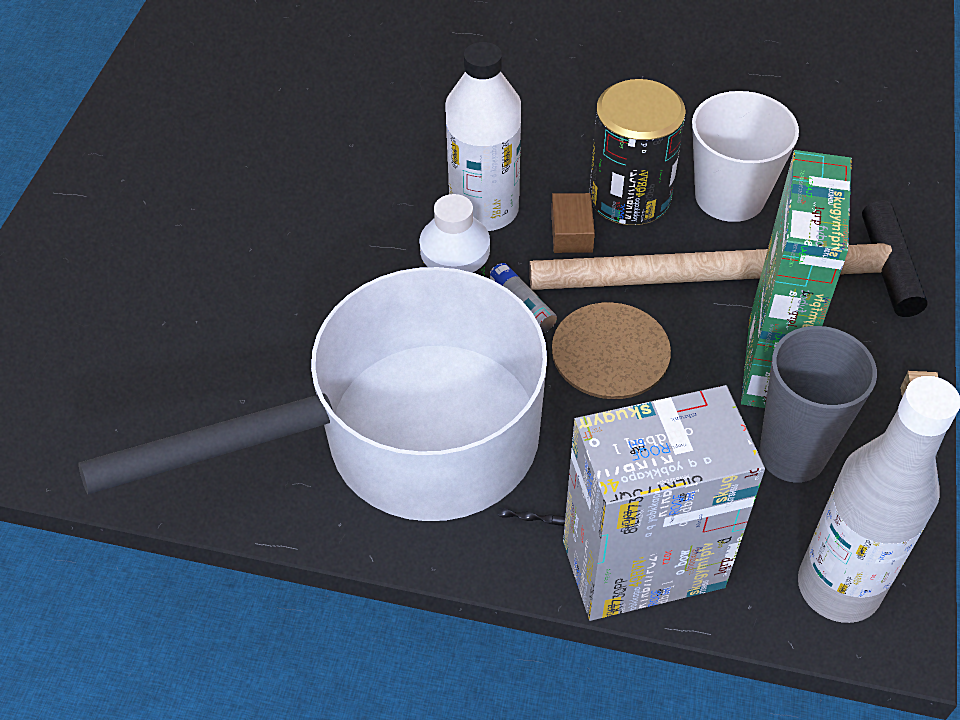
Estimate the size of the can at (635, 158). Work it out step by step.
Actual span ≈ 12.5 cm
Edges: (630, 224), (643, 79)
Span in the image = √((643 − 630)² + (224 − 79)²) = 146 px
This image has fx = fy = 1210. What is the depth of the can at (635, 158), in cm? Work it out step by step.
Distance from the camera = focal length × actual span / span in the image = 1210 × 12.5 / 146 = 103.6 cm
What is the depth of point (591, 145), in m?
1.144
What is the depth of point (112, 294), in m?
1.039
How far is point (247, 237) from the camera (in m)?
1.077
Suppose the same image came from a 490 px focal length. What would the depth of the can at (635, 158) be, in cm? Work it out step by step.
Distance from the camera = focal length × actual span / span in the image = 490 × 12.5 / 146 = 42.0 cm
